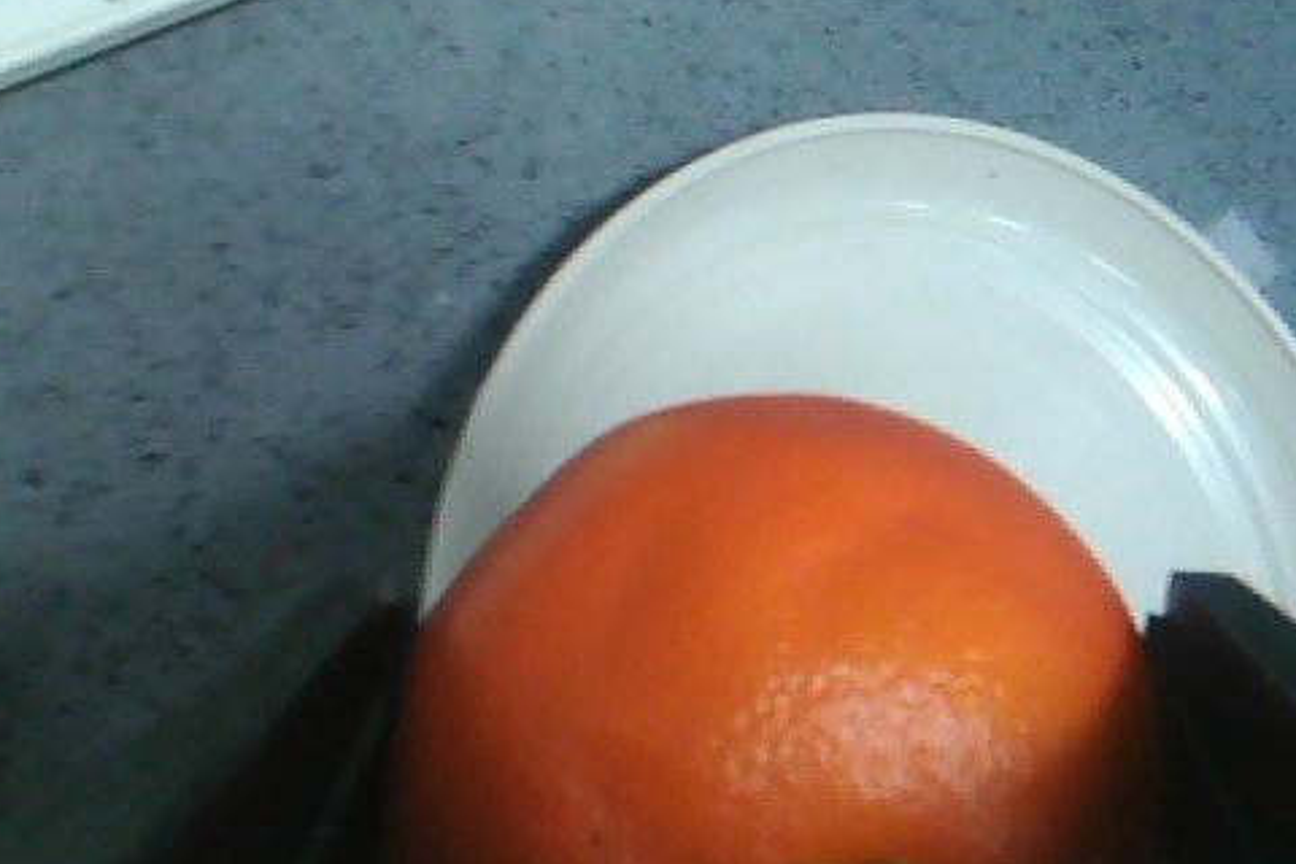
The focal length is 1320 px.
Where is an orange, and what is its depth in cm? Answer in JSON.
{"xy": [773, 738], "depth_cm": 8.8}
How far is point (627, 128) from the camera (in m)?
0.266
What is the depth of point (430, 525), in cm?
22.5
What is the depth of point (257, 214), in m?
0.229
